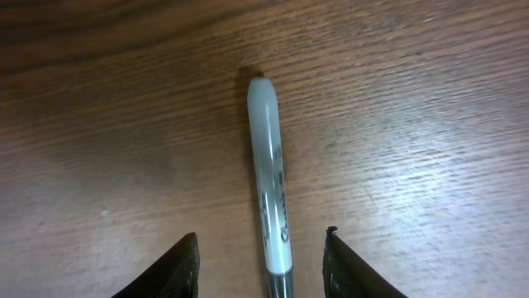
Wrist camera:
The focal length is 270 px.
1. Please give the horizontal and the vertical move that line up the jaws with the marker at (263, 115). Measure in cm. Roughly is fine.
right by 0 centimetres, up by 4 centimetres
2. Please report the distance between the lens and the marker. Measure in cm. Roughly is fine.
about 10 centimetres
